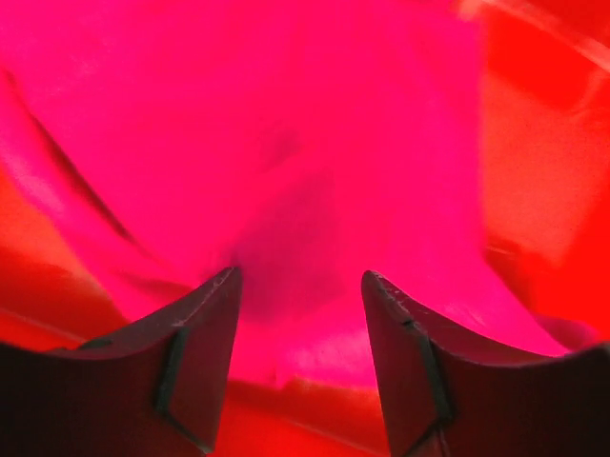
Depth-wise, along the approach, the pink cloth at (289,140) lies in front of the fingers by 4.7 cm.
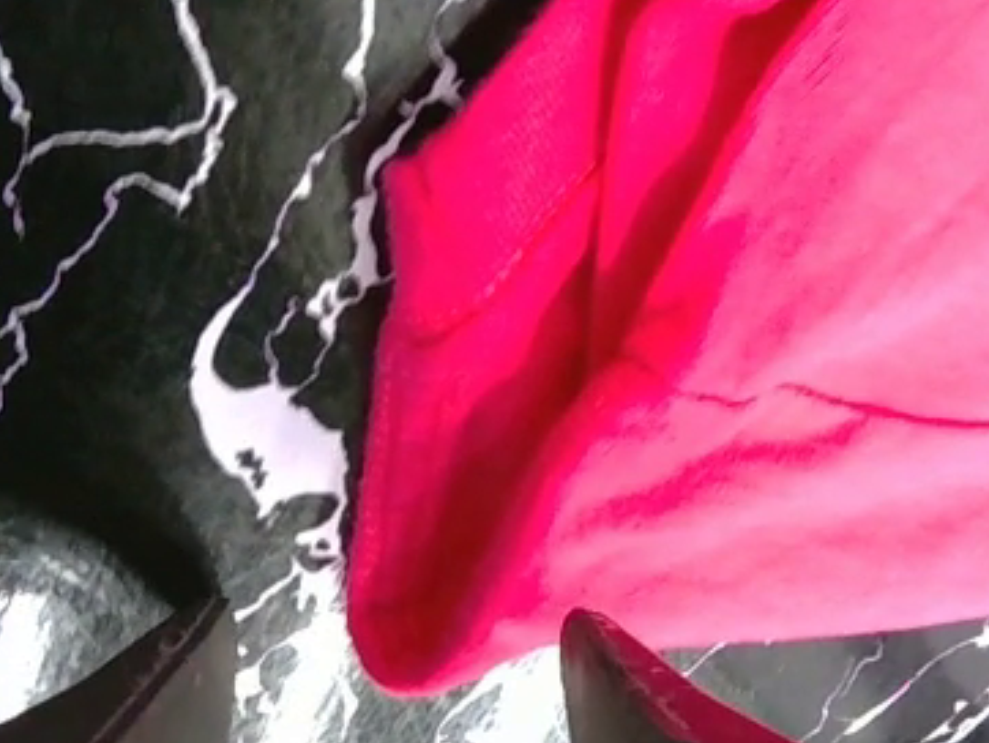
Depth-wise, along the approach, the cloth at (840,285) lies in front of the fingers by 2.4 cm.
